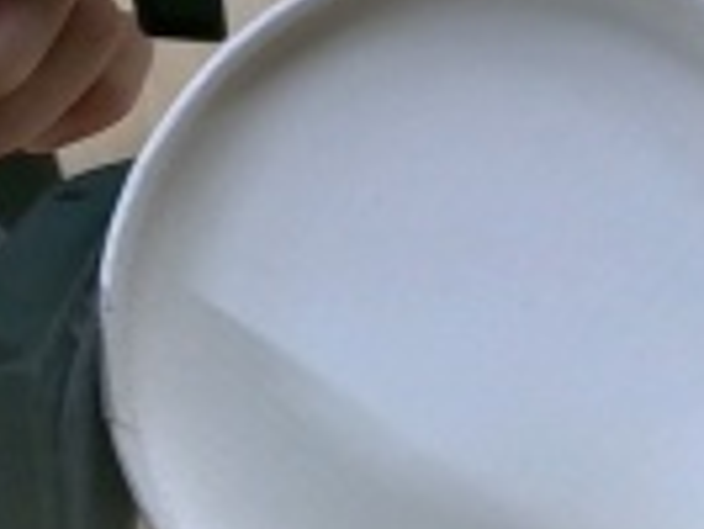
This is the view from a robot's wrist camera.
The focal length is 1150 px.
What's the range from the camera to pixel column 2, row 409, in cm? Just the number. 6.7
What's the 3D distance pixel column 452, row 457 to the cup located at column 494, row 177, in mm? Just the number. 19
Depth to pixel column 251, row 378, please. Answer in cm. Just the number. 8.0
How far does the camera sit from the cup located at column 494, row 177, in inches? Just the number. 3.1
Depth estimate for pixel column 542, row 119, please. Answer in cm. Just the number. 7.7
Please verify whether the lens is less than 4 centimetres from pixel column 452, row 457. no
